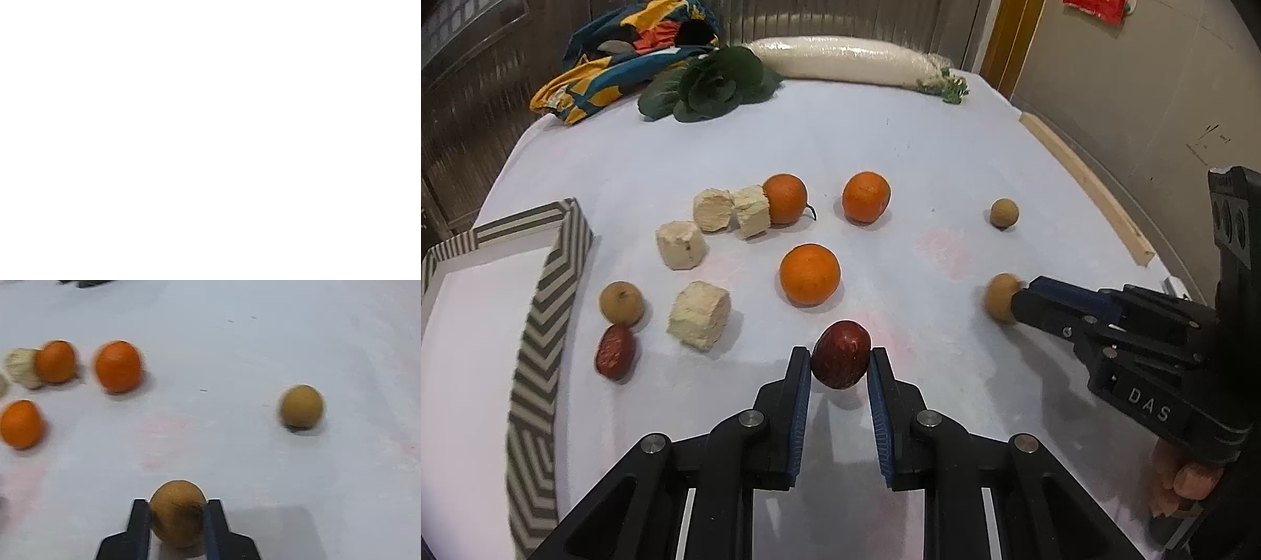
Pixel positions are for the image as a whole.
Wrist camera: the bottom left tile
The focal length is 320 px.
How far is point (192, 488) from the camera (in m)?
0.131
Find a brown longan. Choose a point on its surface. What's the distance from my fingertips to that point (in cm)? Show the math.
Where the fingertips would meet: at (173, 517), depth ≈ 12.9 cm
Brown longan: at (178, 514), depth ≈ 12.6 cm
Ahead = object depth − fingertip depth = 12.6 − 12.9 = -0.3 cm
Right of the fingertips ≈ 0.2 cm
Down from the fingertips ≈ -0.2 cm
Distance = √(ahead² + right² + down²) = √((-0.3)² + 0.2² + (-0.2)²) = 0.4 cm
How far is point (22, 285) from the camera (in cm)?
45.1
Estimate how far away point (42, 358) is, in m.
0.215
